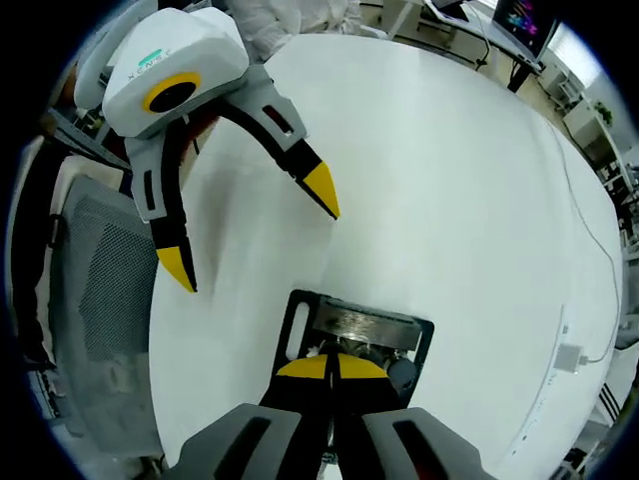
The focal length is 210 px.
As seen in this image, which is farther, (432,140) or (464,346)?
(432,140)

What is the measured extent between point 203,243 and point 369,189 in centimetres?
18.4

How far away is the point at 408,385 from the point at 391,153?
23.8 cm

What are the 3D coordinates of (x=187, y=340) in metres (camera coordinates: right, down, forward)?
(-0.160, 0.096, 0.185)

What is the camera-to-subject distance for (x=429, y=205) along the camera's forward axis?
195mm

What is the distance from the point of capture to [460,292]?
0.591ft

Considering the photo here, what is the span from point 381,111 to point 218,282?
0.902ft

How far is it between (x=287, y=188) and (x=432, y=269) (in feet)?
0.539

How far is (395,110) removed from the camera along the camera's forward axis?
215 millimetres

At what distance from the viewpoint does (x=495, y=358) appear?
0.541 ft

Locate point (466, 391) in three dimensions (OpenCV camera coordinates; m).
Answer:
(0.153, 0.152, 0.162)

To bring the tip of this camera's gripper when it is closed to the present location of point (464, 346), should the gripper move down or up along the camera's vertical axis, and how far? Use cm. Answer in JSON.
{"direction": "down", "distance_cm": 3.3}

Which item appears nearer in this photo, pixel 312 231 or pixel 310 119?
pixel 312 231

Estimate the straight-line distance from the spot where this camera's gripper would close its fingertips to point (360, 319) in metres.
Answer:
0.029

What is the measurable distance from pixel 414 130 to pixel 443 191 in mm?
86

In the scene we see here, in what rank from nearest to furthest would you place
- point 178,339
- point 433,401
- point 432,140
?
1. point 433,401
2. point 178,339
3. point 432,140

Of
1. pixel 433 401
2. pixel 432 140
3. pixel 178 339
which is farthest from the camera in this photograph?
pixel 432 140

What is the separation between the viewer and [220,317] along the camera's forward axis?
0.188m

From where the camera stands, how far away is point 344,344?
134mm

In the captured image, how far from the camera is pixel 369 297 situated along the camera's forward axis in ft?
0.605

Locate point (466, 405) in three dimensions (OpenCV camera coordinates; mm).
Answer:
(158, 173, 158)

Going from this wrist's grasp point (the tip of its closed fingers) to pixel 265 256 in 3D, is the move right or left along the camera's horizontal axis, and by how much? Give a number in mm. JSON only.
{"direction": "left", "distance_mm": 65}

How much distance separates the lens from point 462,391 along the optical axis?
0.162 metres

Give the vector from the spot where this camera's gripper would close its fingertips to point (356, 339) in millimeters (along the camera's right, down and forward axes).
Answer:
(15, -4, 11)

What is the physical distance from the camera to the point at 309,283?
0.189m

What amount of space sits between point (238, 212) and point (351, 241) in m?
0.120
